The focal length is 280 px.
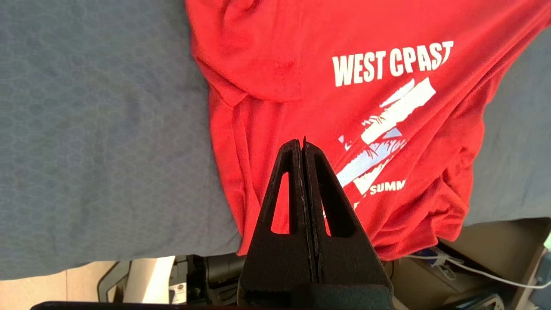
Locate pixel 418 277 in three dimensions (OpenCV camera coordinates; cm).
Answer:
(63.3, 52.7, 123.7)

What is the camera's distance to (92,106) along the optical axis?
0.161 m

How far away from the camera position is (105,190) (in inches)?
7.15

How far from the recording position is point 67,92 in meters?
0.153

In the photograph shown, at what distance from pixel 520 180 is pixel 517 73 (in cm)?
19.5

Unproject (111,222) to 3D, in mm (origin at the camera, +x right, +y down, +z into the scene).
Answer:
(-115, 44, 194)

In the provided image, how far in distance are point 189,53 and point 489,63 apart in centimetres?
30.5

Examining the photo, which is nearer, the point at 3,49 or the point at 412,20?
the point at 3,49

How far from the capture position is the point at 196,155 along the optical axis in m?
0.206

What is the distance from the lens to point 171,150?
7.65 inches

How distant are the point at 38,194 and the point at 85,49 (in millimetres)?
90

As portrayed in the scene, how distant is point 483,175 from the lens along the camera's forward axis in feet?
1.442

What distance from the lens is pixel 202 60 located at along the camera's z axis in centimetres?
18.1

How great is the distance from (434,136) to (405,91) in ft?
0.246

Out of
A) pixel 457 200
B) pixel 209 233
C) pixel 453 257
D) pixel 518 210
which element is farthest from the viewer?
pixel 453 257

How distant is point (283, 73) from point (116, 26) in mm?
112

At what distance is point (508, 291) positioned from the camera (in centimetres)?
98.8

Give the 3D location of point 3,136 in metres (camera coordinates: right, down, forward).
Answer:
(-0.144, -0.012, 0.146)

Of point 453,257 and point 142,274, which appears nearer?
point 142,274

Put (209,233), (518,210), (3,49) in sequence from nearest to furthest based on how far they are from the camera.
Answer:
(3,49)
(209,233)
(518,210)

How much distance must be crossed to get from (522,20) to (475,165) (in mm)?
208

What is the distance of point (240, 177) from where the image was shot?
0.715 ft
